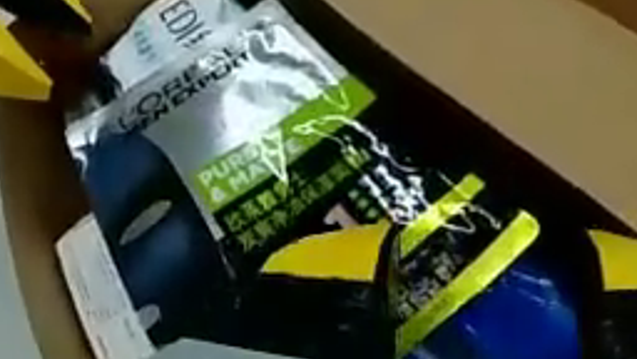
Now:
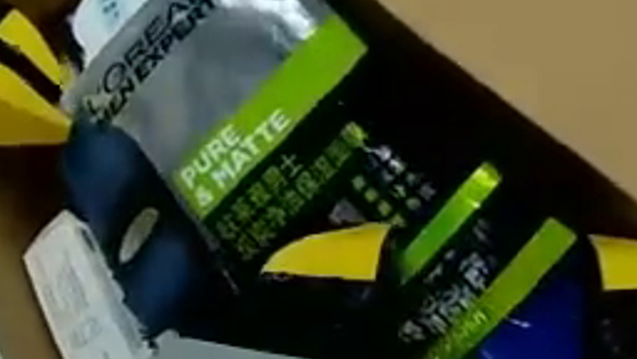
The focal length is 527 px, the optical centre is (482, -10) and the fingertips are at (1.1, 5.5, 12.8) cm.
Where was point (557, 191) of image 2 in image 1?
[542, 205]
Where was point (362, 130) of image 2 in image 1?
[362, 154]
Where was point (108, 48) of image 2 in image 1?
[145, 82]
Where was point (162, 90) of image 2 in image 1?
[192, 115]
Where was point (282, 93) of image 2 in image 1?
[297, 126]
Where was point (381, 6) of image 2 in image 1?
[388, 56]
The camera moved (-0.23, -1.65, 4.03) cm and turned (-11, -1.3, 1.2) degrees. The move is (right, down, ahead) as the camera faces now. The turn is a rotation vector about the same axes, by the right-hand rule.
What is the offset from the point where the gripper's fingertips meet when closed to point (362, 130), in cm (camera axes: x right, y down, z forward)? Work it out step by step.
In image 1: (362, 154)
Lens distortion: small
With the camera's turn undone = (362, 154) rotated by (11, 1.3, -1.2) degrees = (381, 50)
Parallax in y = 50 - 130 = -80 px
Pixels from centre = 50 - (-10) = 60 px
Depth = (focal length * move down - pixels from centre * move ahead) / parallax = (527 * (-1.65) - 60 * 4.03) / (-80) = (-869.55 - 241.8) / (-80) = -1111.35 / (-80) = 13.9 cm
Right of the camera ≈ -3.3 cm
Down from the camera ≈ 3.9 cm
Offset = (right, down, depth) - fingertips = (-3.3, 3.9, 13.9) - (1.1, 5.5, 12.8) = (-4.4, -1.6, 1.1) cm
Would the fingertips close on that exact spot? maybe
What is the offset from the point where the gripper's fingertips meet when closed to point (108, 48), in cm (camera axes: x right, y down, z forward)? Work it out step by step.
In image 1: (145, 82)
Lens distortion: too large to triangulate
Estimated depth ≈ 15.9 cm
Right of the camera ≈ -13.9 cm
Down from the camera ≈ 2.1 cm
Offset = (right, down, depth) - fingertips = (-13.9, 2.1, 15.9) - (1.1, 5.5, 12.8) = (-15.0, -3.4, 3.1) cm
Would the fingertips close on that exact spot? no
